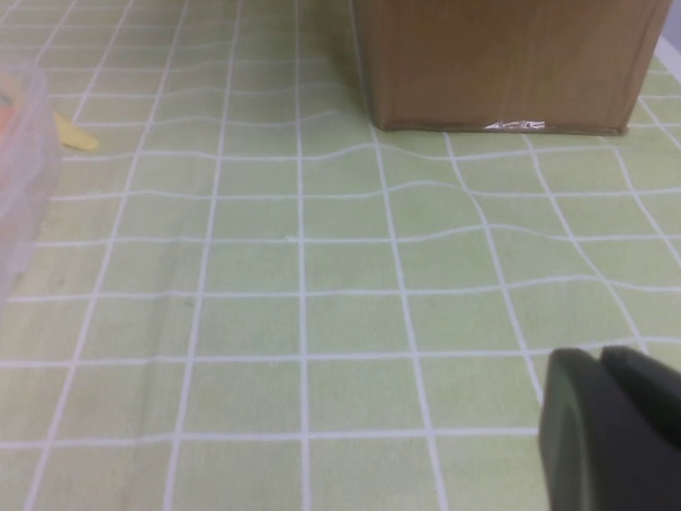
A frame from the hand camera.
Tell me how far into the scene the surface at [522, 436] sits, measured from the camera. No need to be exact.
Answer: approx. 0.26 m
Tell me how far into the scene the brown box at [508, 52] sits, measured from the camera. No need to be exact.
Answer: approx. 0.38 m
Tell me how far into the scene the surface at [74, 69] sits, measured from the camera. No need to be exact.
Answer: approx. 0.48 m
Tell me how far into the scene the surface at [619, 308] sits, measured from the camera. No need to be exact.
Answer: approx. 0.31 m
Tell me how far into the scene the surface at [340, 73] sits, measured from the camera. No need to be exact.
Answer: approx. 0.47 m
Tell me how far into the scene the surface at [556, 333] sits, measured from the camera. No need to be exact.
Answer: approx. 0.30 m
